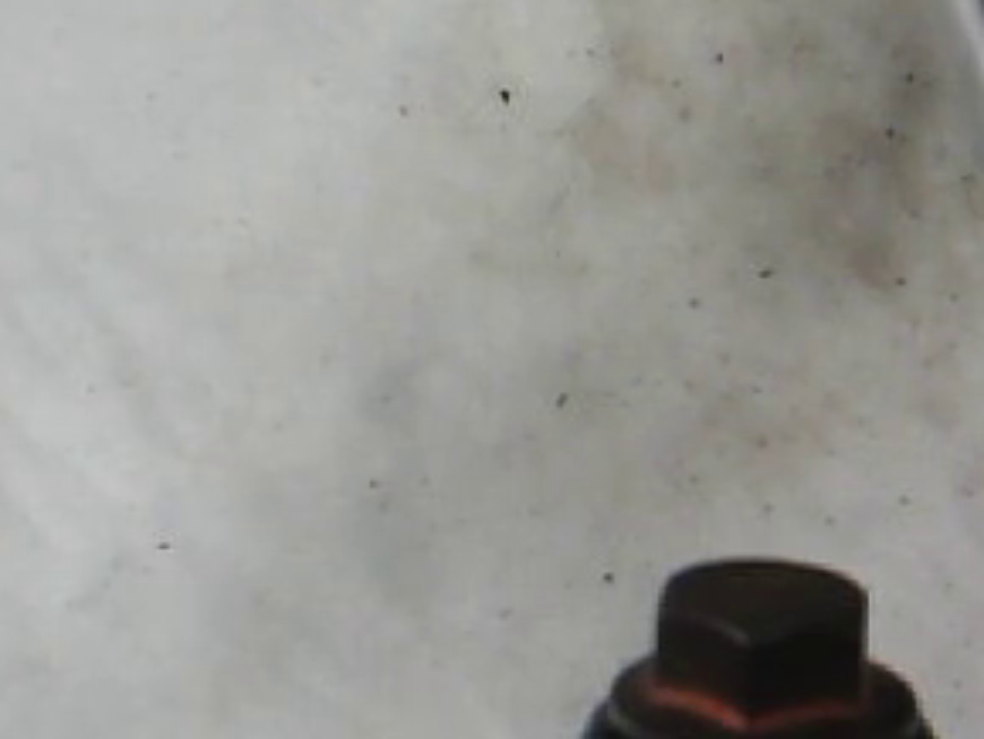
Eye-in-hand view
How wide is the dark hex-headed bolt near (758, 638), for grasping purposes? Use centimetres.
1.3cm.
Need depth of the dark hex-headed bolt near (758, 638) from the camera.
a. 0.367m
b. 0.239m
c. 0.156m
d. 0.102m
d
